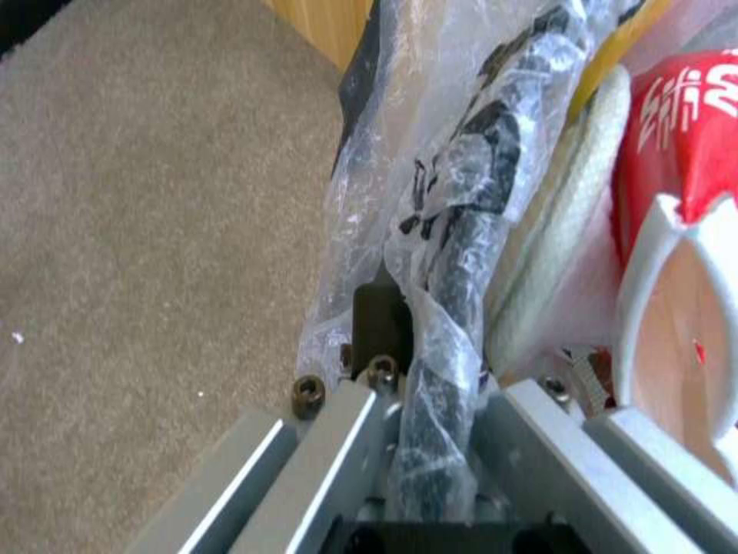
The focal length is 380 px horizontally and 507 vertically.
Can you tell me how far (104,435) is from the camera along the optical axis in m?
0.359

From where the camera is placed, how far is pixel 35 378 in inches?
14.95

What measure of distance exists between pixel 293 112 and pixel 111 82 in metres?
0.259

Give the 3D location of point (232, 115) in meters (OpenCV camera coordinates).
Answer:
(-0.174, -0.160, 0.487)

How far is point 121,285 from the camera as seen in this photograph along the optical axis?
1.347ft

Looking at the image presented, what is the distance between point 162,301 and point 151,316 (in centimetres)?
1.6

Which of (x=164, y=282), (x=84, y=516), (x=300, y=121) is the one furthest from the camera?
(x=300, y=121)

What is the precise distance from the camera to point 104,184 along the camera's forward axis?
45.6 cm

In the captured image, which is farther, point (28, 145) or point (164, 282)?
point (28, 145)

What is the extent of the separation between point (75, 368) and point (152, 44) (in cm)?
35.4

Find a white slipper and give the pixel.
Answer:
(569, 222)

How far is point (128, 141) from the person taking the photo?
47.7 centimetres

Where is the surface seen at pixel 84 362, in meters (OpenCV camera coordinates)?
(-0.290, 0.063, 0.383)

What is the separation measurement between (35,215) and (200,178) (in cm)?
19.6

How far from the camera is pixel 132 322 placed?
1.300 feet

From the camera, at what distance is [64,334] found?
0.394 metres

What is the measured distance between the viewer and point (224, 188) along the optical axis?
0.450 meters

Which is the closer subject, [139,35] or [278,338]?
[278,338]
